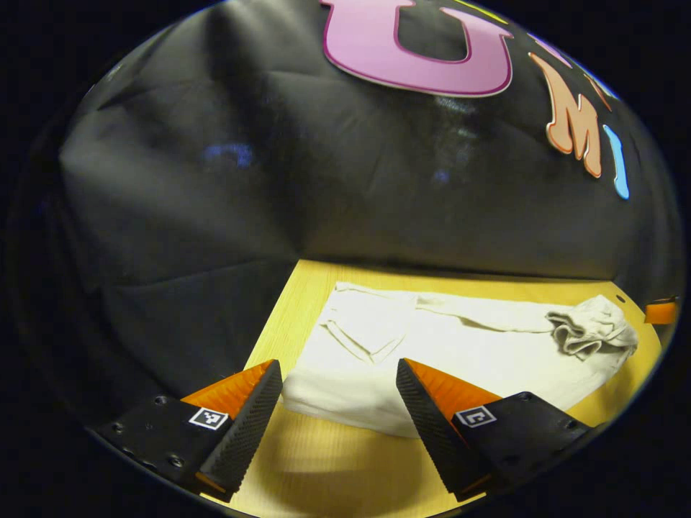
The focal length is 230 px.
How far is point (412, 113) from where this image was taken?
237 mm

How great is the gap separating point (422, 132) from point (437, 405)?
32.5cm

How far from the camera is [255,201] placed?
317mm

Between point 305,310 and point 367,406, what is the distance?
0.547 feet

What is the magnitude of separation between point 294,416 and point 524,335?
30.3cm

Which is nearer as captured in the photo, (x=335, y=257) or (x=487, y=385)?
(x=487, y=385)

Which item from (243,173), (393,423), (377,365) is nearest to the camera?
(393,423)

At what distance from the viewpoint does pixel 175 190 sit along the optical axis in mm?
254

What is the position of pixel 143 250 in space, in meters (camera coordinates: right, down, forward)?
(-0.313, -0.018, 0.256)

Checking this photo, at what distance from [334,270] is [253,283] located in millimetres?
141

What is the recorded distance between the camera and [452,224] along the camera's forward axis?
1.075 ft

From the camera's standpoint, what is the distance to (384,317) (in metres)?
0.270

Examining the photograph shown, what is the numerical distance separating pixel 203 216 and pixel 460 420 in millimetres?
377

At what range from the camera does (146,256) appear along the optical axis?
0.261 metres

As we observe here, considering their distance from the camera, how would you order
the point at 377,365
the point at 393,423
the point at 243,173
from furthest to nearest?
the point at 243,173, the point at 377,365, the point at 393,423

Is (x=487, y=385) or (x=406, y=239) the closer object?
(x=487, y=385)

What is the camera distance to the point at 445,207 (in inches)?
12.34

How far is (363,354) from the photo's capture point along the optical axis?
0.224 m

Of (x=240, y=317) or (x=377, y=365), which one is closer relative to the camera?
(x=377, y=365)

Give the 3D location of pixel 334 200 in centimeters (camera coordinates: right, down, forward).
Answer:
(-1.6, -9.7, 32.5)

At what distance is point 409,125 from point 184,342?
1.742 ft

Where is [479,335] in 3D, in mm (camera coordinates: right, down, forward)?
(168, 108, 240)

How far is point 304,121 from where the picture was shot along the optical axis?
252 mm
